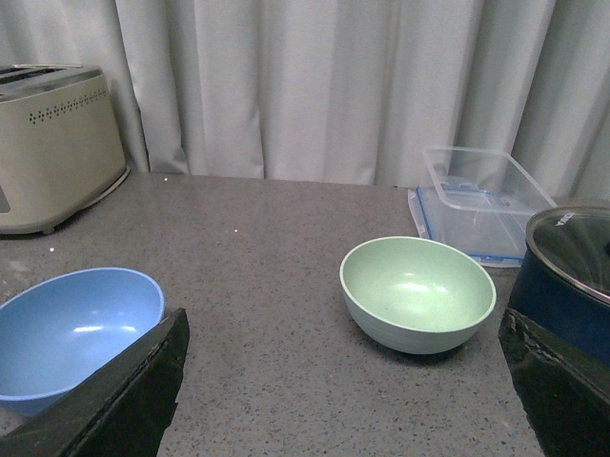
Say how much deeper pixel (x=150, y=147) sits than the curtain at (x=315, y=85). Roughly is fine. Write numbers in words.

Three inches.

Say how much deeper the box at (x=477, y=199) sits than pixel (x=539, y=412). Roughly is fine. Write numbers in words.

Twenty-one inches.

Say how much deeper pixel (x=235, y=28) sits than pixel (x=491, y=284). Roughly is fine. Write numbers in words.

Nine inches.

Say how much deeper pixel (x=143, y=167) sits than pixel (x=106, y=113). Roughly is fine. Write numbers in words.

Four inches.

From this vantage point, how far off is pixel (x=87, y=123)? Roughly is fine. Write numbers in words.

Twenty-two inches.

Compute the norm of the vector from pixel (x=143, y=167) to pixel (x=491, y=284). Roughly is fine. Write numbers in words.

Twenty-five inches.

